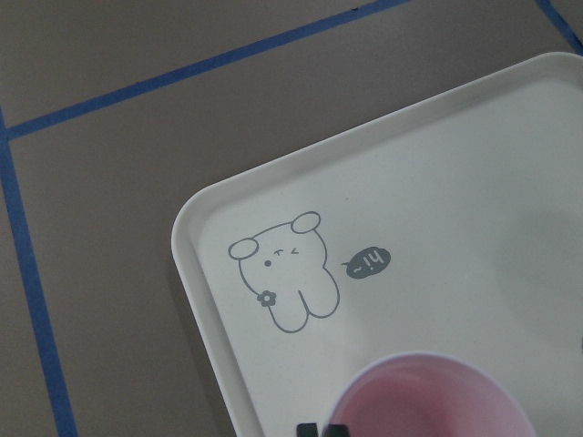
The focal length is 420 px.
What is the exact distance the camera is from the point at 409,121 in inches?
11.58

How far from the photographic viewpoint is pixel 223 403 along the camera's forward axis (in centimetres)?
23.4

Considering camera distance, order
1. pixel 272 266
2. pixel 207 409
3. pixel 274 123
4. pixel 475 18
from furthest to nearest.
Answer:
pixel 475 18, pixel 274 123, pixel 272 266, pixel 207 409

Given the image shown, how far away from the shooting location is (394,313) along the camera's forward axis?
251mm

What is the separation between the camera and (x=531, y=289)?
0.841 ft

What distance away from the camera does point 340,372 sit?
0.786 feet

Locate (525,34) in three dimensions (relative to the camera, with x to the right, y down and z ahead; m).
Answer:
(0.179, -0.143, 0.324)

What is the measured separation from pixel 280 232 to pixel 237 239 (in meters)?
0.027

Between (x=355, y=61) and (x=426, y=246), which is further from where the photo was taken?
(x=355, y=61)

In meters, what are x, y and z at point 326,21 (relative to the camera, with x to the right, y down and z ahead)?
(0.027, -0.154, 0.326)

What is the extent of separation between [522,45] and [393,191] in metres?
0.162

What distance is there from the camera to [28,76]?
0.307 meters

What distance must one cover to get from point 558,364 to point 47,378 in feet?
0.954

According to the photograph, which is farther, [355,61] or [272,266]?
[355,61]

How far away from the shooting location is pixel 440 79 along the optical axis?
0.309 metres

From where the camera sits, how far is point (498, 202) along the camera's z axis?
27.6cm

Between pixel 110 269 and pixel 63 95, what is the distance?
0.137m

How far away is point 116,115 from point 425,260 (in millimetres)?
231

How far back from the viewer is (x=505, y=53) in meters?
0.317

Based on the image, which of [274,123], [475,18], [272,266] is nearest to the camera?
[272,266]

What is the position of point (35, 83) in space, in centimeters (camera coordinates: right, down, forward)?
(-18.6, -10.0, 30.5)

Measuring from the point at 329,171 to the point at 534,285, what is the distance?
144 mm

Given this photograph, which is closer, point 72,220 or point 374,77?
point 72,220
